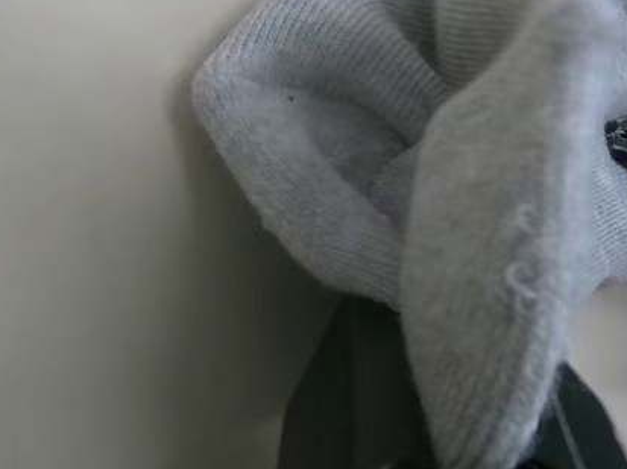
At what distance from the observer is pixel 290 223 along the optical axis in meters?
0.076

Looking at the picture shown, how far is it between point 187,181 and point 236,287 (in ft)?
0.050

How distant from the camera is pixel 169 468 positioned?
7.6 cm

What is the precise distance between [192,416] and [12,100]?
0.043 meters

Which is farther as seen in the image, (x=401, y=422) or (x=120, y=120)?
(x=120, y=120)

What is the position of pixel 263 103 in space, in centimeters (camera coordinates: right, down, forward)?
(-0.7, -1.7, 8.0)

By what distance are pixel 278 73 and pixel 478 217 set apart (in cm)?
3.7

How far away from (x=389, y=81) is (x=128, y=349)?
0.053 meters

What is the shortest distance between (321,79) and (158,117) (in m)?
0.024

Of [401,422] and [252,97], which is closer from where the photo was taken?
[401,422]

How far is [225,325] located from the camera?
0.080 meters

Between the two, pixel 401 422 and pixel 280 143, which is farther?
pixel 280 143

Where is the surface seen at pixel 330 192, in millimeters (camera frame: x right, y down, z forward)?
(2, -5, 76)

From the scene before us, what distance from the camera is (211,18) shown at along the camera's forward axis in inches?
3.23

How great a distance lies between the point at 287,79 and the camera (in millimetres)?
84

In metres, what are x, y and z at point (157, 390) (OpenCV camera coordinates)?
(-0.019, 0.019, 0.075)

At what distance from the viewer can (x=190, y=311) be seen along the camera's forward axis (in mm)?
78

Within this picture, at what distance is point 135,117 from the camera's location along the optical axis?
75mm

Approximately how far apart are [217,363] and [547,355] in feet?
0.140

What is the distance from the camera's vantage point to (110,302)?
0.072 m

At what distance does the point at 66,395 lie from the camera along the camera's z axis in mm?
69
